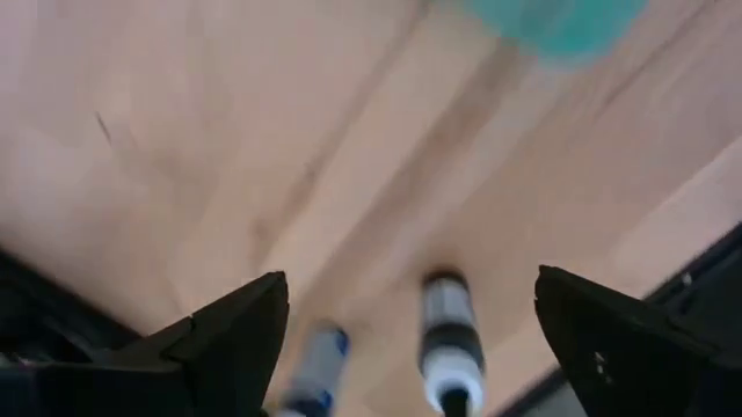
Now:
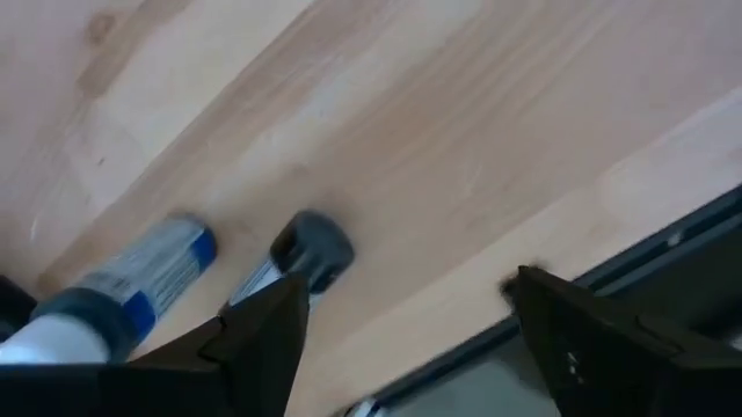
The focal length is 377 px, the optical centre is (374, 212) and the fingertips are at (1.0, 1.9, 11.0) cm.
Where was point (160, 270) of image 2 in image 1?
[329, 371]
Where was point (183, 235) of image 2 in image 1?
[330, 342]
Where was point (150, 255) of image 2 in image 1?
[318, 362]
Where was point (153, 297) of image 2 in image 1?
[332, 391]
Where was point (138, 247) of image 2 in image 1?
[310, 357]
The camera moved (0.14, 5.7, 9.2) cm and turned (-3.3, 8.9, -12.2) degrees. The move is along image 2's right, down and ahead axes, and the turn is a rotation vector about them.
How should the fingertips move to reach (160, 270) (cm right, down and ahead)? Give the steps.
In image 1: (329, 371)
Lens distortion: small
Corrected for the turn = (329, 371) rotated by (3.3, -8.9, 12.2) degrees = (239, 332)
Disparity in x = 239 - 160 = 79 px
Pixels from centre = 239 - 374 = -135 px
Depth = (focal length * move right - pixels from centre * move ahead) / disparity = (377 * 0.14 - (-135) * 9.2) / 79 = (52.78 - (-1242)) / 79 = 1294.78 / 79 = 16.4 cm
Right of the camera = (x - centre x) * depth / focal length = (160 - 374) * 16.4 / 377 = -9.3 cm
Down from the camera = (y - centre y) * depth / focal length = (270 - 212) * 16.4 / 377 = 2.5 cm
Offset = (right, down, depth) - fingertips = (-9.3, 2.5, 16.4) - (1.0, 1.9, 11.0) = (-10.3, 0.6, 5.4) cm
Would the fingertips close on that exact spot? no
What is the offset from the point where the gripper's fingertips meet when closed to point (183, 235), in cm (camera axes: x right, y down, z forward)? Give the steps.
In image 1: (330, 342)
Lens distortion: small
Corrected for the turn = (330, 342) rotated by (3.3, -8.9, 12.2) degrees = (246, 304)
Disparity in y = 304 - 235 = 69 px
Pixels from centre = 304 - 212 = 92 px
Depth = (focal length * move down - pixels from centre * move ahead) / disparity = (377 * 5.7 - 92 * 9.2) / 69 = (2148.9 - 846.4) / 69 = 1302.5 / 69 = 18.9 cm
Right of the camera = (x - centre x) * depth / focal length = (183 - 374) * 18.9 / 377 = -9.6 cm
Down from the camera = (y - centre y) * depth / focal length = (235 - 212) * 18.9 / 377 = 1.2 cm
Offset = (right, down, depth) - fingertips = (-9.6, 1.2, 18.9) - (1.0, 1.9, 11.0) = (-10.6, -0.7, 7.9) cm
Would the fingertips close on that exact spot? no
